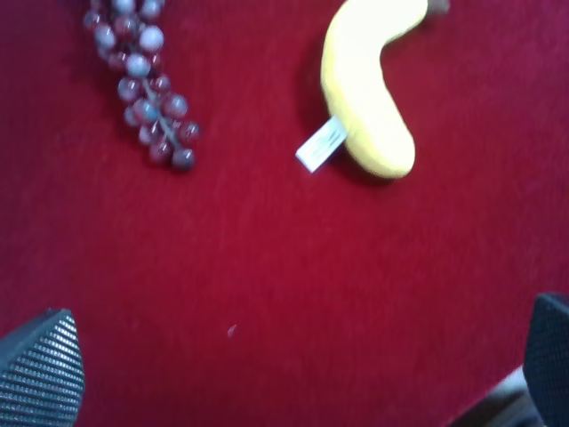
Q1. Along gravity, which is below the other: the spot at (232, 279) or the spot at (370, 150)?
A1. The spot at (232, 279)

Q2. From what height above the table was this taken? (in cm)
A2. 36.8cm

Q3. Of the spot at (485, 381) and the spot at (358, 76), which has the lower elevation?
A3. The spot at (485, 381)

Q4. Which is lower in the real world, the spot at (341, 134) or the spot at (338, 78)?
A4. The spot at (341, 134)

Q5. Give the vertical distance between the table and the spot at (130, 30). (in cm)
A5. 5.1cm

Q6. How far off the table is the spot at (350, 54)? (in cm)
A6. 4.1cm

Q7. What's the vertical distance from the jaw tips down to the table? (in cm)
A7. 24.7cm

